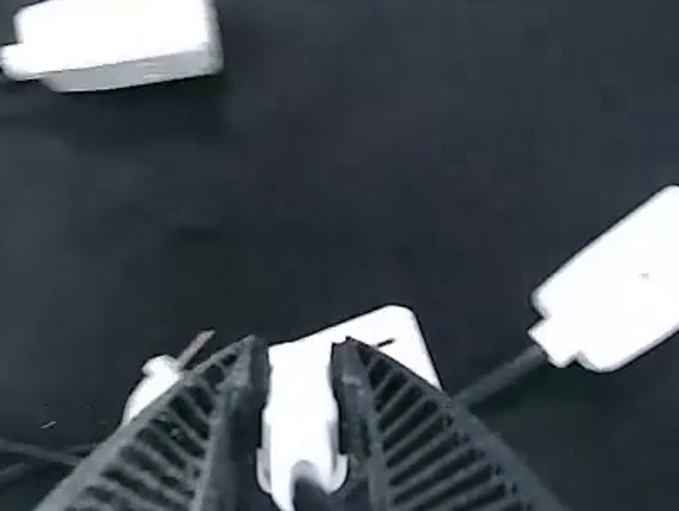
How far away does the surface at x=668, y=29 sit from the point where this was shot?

23.7 centimeters

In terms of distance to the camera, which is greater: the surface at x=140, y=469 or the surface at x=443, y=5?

the surface at x=443, y=5

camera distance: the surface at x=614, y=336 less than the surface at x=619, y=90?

yes

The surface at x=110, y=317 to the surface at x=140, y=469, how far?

13.3 centimeters

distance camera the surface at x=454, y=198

22.9 centimeters

